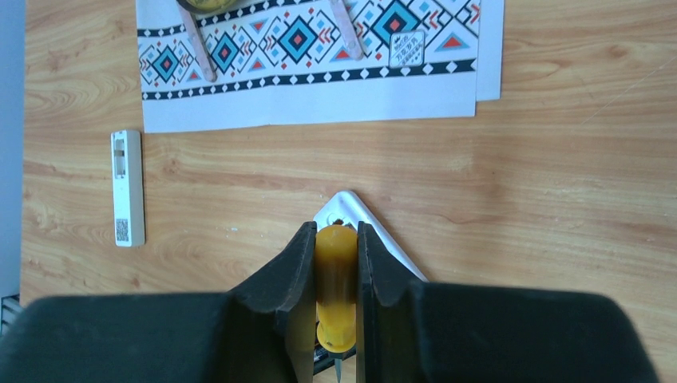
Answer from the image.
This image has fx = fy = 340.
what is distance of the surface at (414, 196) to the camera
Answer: The depth is 27.9 centimetres.
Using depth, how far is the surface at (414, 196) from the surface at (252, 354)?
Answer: Around 24.5 centimetres, point to point.
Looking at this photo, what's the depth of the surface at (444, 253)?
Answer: 26.9 centimetres from the camera.
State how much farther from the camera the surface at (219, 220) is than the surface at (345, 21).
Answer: Something like 8.5 centimetres.
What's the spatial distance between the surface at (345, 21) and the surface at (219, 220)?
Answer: Around 24.3 centimetres.
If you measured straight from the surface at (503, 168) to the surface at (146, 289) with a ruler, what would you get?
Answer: My estimate is 44.6 centimetres.
